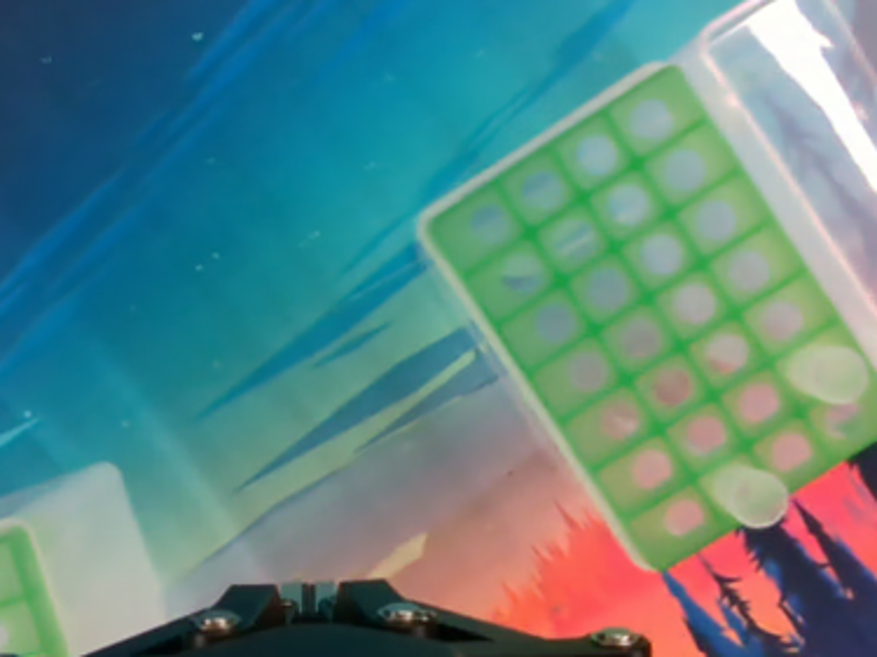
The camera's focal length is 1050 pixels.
Looking at the dotted-top box near 616,251, how wide is it?
Options: 8.4 cm | 3.9 cm | 5.7 cm
Answer: 8.4 cm
